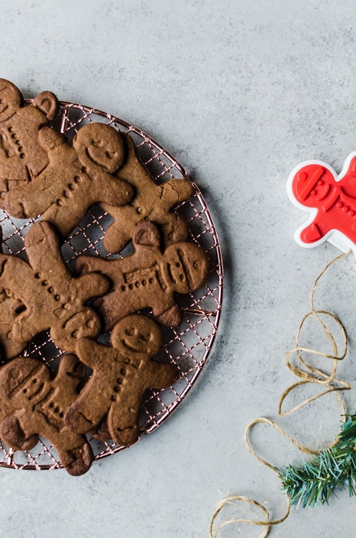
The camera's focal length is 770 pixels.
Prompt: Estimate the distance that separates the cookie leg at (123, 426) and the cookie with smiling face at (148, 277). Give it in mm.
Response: 102 mm.

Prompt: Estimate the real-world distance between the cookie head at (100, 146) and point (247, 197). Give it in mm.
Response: 113 mm.

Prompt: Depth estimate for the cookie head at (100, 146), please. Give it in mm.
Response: 520 mm.

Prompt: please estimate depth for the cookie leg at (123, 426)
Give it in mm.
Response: 522 mm.

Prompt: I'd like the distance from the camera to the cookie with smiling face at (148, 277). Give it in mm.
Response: 521 mm.

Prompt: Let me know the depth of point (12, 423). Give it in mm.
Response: 511 mm.

